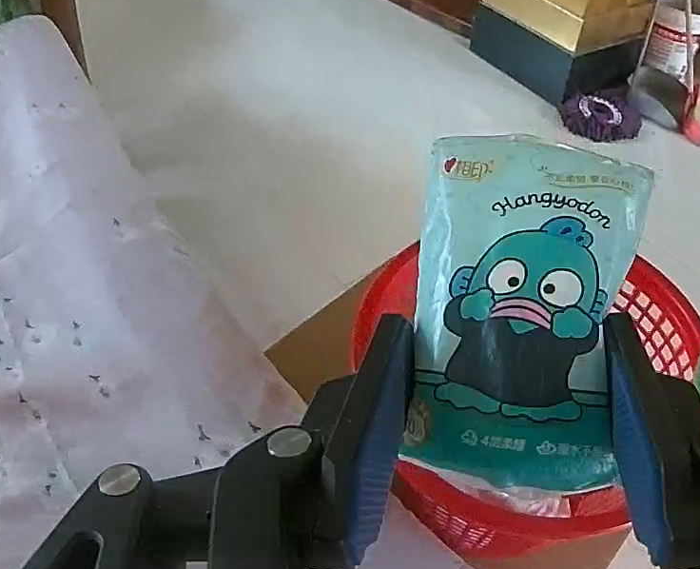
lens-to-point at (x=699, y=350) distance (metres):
0.30
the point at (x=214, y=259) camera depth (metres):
1.44
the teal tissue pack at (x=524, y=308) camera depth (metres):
0.10
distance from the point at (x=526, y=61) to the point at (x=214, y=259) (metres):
1.28
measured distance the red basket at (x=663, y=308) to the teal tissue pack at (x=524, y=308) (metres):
0.29
